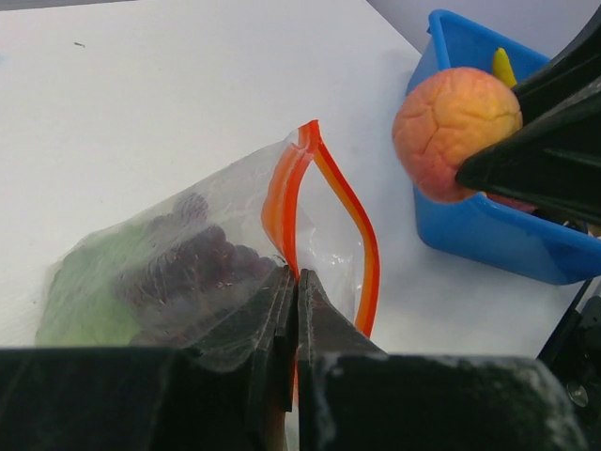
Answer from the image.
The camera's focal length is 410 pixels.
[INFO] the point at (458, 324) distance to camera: 471 millimeters
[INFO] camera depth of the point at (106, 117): 452 millimeters
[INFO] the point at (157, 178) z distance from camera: 434 millimeters
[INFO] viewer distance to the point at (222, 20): 619 millimeters
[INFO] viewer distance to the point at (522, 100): 226 millimeters
